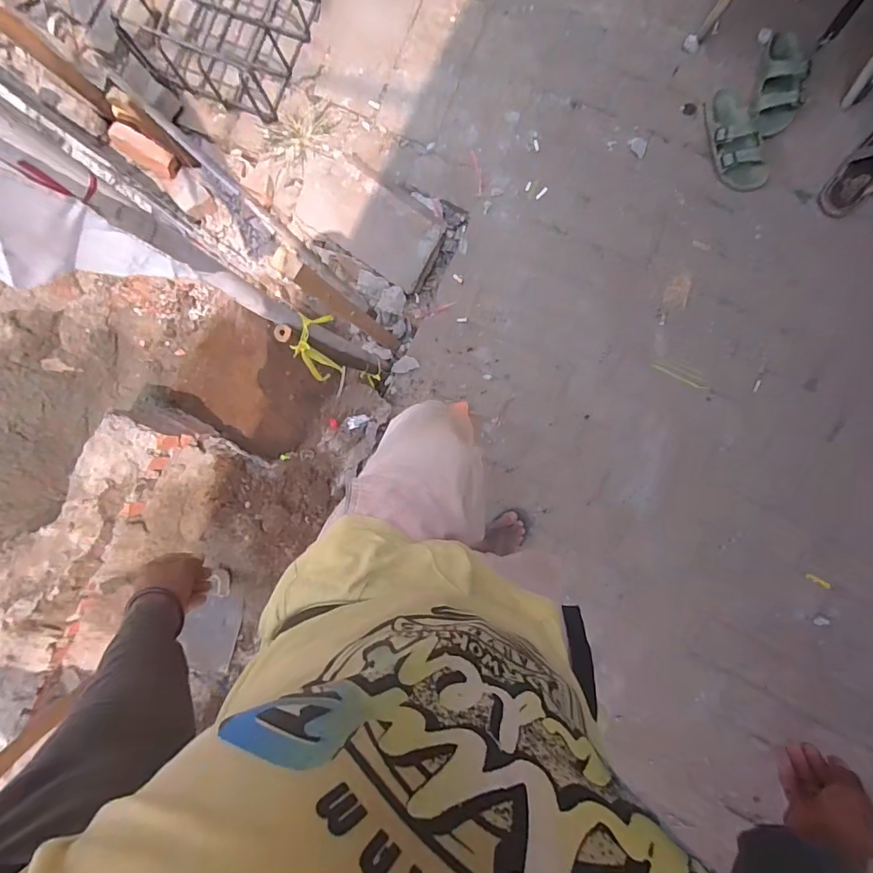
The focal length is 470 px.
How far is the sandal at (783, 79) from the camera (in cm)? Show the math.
Edges: (791, 33), (765, 139)
Real span ≈ 25.8 cm
Span in the image = √((791 − 765)² + (139 − 33)²) = 109 px
Depth = focal length × real span / span in the image = 470 × 25.8 / 109 = 111.2 cm
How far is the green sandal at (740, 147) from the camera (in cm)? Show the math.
Edges: (721, 89), (747, 192)
Real span ≈ 25.7 cm
Span in the image = √((747 − 721)² + (192 − 89)²) = 106 px
Depth = focal length × real span / span in the image = 470 × 25.7 / 106 = 114.0 cm
